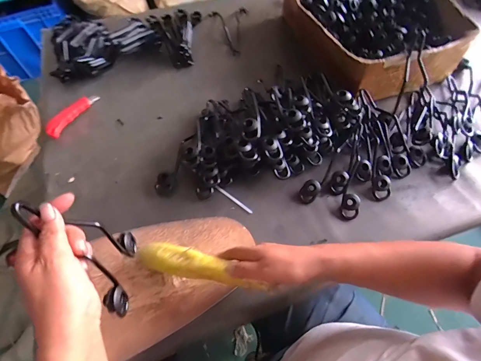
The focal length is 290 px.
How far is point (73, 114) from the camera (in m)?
0.681
